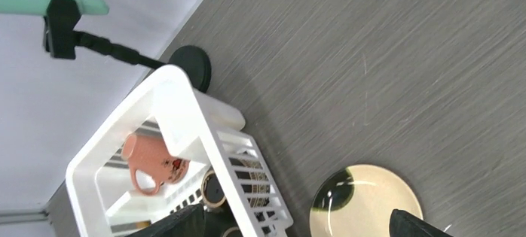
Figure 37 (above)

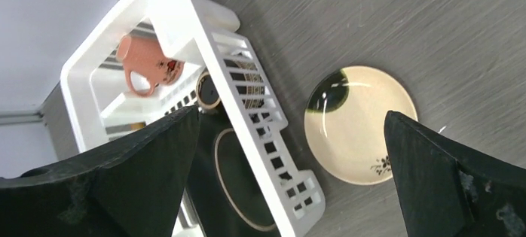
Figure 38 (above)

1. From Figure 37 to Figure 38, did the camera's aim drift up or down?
down
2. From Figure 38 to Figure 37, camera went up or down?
up
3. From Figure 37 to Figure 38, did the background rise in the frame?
yes
